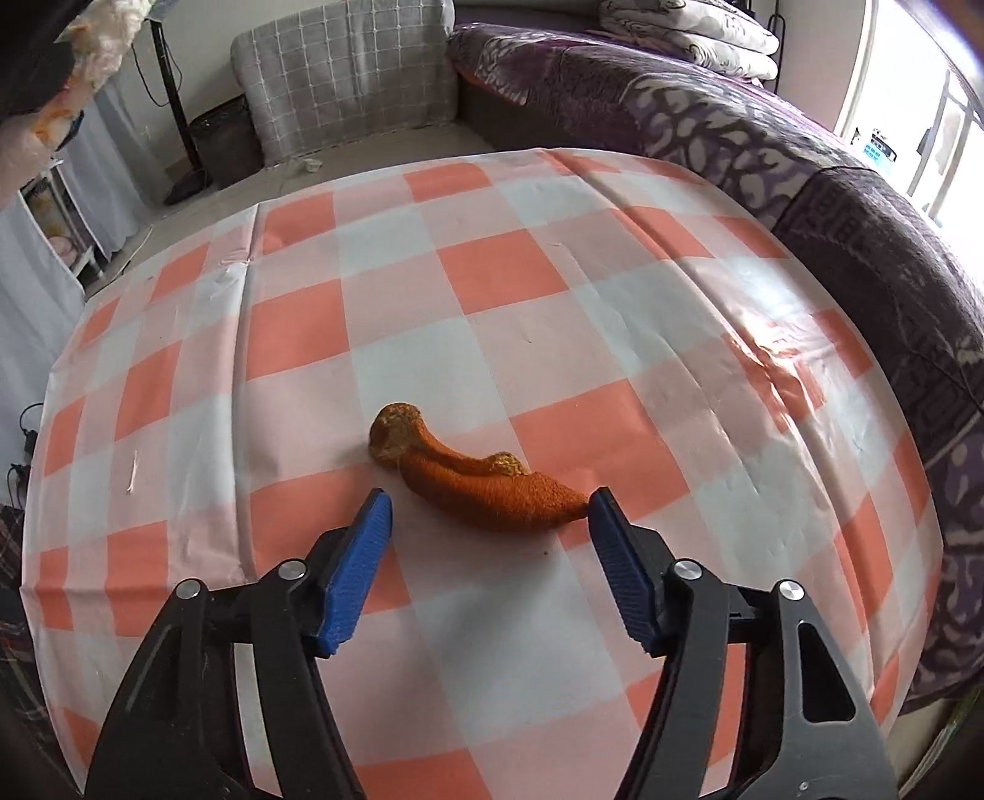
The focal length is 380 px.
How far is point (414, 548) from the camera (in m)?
0.124
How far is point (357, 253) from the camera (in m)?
0.204
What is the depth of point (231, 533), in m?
0.120
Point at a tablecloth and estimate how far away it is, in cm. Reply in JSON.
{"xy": [492, 277], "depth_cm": 19.1}
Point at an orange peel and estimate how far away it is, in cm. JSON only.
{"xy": [485, 485], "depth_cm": 12.5}
